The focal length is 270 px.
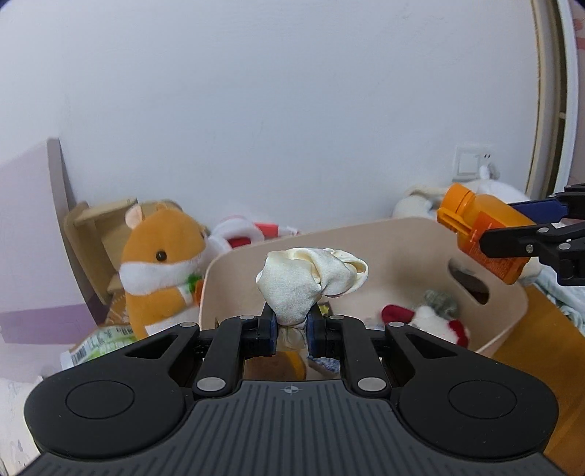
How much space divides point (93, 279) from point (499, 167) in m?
0.962

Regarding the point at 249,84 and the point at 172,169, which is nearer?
the point at 249,84

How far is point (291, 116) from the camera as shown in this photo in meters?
0.418

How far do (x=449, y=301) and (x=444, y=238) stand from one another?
0.265 feet

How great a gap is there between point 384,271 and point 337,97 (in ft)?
0.966

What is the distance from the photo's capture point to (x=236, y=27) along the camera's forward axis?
323 millimetres

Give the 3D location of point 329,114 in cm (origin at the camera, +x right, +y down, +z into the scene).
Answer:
(6.4, -21.2, 42.8)

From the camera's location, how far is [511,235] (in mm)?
124

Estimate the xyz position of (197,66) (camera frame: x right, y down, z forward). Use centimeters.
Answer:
(-14.7, -26.9, 34.4)

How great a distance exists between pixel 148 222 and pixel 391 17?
518 millimetres

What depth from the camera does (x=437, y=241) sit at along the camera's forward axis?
0.326 m

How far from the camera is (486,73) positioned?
428 millimetres

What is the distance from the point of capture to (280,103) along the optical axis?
403 millimetres

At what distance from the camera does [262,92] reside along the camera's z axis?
1.271 feet

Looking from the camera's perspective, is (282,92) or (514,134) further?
(514,134)

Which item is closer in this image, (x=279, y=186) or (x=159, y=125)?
(x=159, y=125)

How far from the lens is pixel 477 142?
51.4 cm
